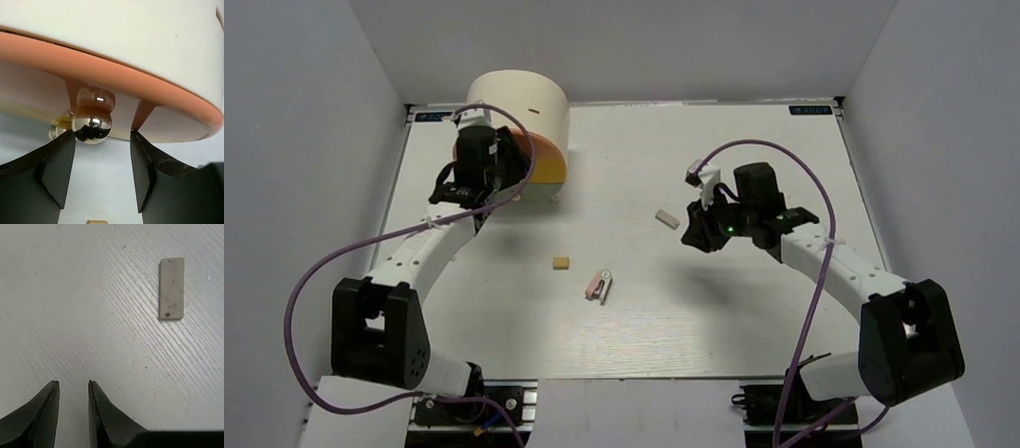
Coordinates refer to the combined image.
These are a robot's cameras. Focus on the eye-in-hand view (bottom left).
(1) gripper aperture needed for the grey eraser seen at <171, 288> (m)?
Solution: ~0.021 m
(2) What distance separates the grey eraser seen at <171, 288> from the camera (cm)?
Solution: ~22.7 cm
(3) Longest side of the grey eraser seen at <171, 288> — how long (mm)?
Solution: ~56 mm
